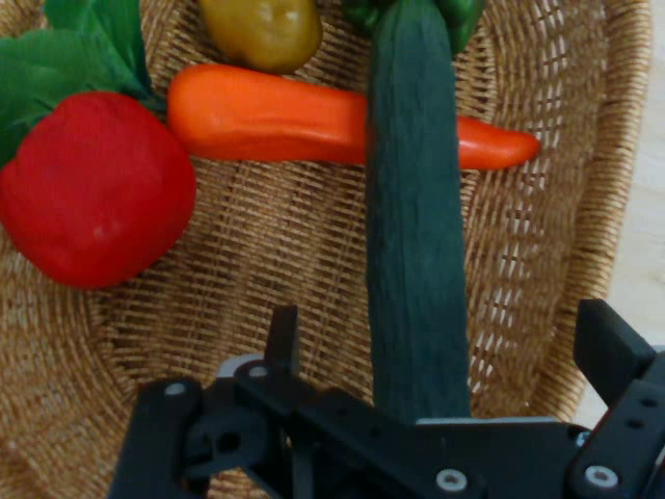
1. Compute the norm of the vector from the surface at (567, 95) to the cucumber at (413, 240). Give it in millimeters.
About 125 millimeters
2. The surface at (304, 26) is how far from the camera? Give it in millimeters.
About 285 millimeters
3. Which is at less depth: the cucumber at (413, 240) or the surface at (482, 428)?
The surface at (482, 428)
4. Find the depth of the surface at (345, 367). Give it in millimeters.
About 301 millimeters
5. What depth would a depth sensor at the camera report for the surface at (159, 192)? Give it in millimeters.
About 256 millimeters
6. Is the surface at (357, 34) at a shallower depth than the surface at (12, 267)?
No
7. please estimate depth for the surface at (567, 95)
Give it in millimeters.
About 299 millimeters
